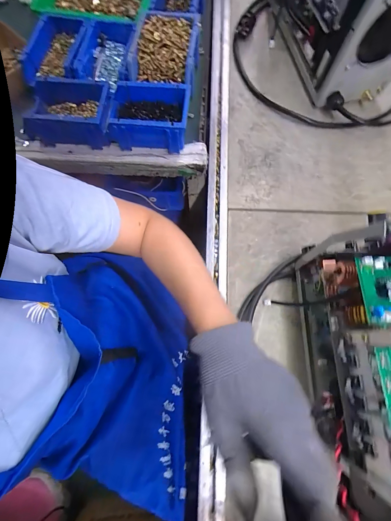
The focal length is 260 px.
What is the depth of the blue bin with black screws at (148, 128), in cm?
50.1
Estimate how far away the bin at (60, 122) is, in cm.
50.2
